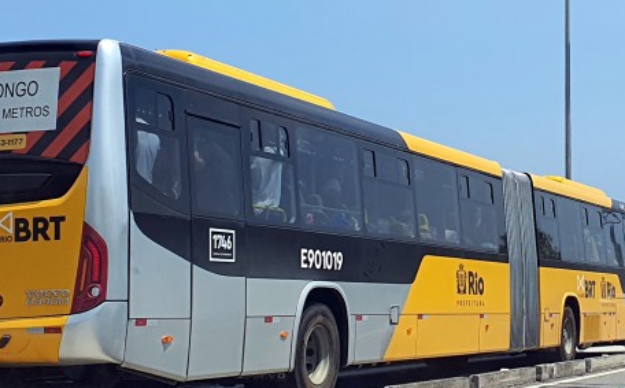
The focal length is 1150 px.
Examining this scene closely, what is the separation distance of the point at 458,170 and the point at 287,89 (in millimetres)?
4710

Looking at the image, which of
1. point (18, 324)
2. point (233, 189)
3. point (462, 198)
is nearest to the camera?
point (18, 324)

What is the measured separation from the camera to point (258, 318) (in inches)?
439

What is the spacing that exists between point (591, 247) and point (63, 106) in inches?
604

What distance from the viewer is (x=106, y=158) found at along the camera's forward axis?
919cm

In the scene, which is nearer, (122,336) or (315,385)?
(122,336)

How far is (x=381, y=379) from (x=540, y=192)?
5205 millimetres

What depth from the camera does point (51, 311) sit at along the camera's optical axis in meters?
9.10

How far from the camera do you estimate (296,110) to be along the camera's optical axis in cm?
1246

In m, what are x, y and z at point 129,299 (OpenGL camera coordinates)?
(-1.47, -0.85, -9.22)

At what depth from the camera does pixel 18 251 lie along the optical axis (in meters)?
9.25

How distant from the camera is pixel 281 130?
39.5 ft

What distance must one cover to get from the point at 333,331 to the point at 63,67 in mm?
4631

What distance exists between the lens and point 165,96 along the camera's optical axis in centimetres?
1010

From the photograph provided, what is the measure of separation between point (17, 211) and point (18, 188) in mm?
201

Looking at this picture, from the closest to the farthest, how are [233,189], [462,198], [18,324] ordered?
[18,324] → [233,189] → [462,198]

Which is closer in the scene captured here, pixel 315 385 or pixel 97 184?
pixel 97 184

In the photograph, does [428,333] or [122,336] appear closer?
[122,336]

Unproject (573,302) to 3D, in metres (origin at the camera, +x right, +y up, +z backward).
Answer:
(4.85, -2.01, -21.61)

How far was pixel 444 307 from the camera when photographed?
1564cm

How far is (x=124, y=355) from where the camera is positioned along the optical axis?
30.1 feet

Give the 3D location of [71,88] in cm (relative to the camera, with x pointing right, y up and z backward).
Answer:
(-198, 87, -945)

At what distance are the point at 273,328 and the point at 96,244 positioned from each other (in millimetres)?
2826
